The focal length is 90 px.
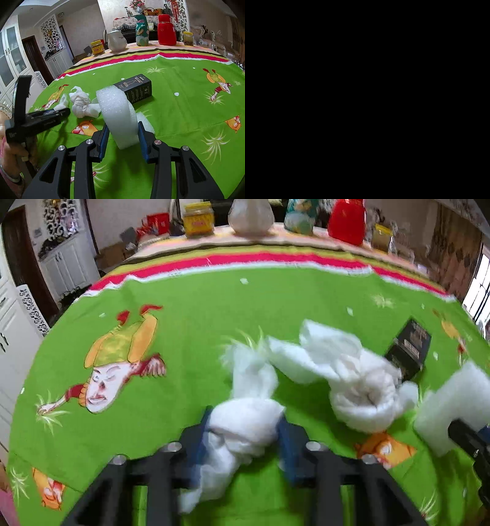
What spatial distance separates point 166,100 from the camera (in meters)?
0.179

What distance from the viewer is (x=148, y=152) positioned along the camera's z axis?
6.6 cm

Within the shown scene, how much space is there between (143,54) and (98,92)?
15.36 inches

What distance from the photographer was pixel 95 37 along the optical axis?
2.915 m

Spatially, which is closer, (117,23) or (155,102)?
(155,102)

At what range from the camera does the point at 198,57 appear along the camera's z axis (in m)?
0.308

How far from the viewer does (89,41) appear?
3.006 metres

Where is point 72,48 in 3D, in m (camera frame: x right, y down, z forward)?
(-2.162, -2.226, 3.112)

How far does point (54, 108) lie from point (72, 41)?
4.144 meters

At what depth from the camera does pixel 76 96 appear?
0.171 metres

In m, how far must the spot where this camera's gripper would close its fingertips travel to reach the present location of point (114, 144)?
0.036

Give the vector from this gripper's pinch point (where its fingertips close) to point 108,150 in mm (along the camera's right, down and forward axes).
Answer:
(-24, 40, 2)

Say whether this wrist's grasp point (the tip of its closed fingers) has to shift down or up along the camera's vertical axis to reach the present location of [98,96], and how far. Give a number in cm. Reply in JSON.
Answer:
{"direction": "up", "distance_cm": 4.2}

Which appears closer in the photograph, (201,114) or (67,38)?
(201,114)

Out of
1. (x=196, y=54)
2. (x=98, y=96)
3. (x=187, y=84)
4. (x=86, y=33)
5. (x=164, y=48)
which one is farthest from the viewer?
(x=86, y=33)

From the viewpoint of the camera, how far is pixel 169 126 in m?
0.137

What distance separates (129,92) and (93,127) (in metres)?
0.095

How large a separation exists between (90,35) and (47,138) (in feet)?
12.792

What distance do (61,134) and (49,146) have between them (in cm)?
4.4

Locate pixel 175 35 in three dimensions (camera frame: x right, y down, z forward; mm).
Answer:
(352, -445, 456)

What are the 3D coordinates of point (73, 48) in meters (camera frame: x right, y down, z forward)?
(-2.092, -2.215, 3.135)

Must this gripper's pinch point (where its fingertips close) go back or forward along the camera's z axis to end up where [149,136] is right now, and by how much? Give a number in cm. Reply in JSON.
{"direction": "back", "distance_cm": 4.5}

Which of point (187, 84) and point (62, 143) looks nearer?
point (62, 143)

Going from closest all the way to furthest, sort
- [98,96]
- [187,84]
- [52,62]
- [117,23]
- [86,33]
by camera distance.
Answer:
[98,96] < [187,84] < [117,23] < [52,62] < [86,33]

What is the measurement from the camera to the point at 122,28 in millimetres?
1695

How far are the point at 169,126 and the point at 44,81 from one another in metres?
2.463

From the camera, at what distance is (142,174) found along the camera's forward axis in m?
0.095
